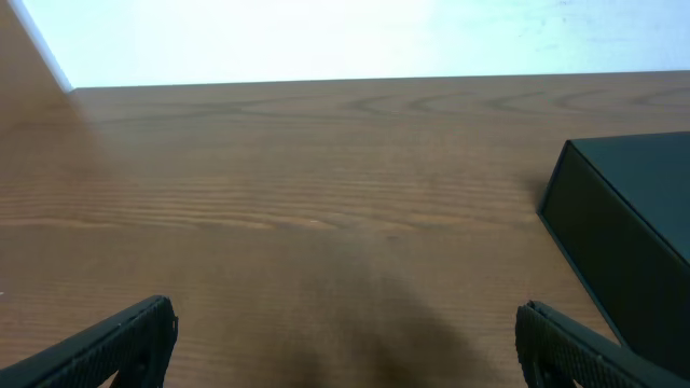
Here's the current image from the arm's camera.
What's the straight distance from the point at [189, 78] over to the point at [149, 77]?
[a] 7.3 cm
[b] 12.6 cm
[c] 21.6 cm
[d] 4.3 cm
[a]
What's the straight distance from the point at [350, 337] over to the point at [134, 194]?
[a] 45.5 cm
[b] 29.6 cm
[b]
What's the straight distance from the point at [519, 196] over to the point at [544, 69]?
[a] 17.3 cm
[b] 33.0 cm
[c] 63.0 cm
[d] 9.1 cm
[b]
How far away from the viewer does the point at [350, 337] sit?
[a] 24.7 cm
[b] 11.5 cm
[c] 5.3 cm
[d] 2.5 cm
[a]
whether the point at [134, 194] is farther from the viewer than the point at [149, 77]
[a] Yes
[b] No
[b]
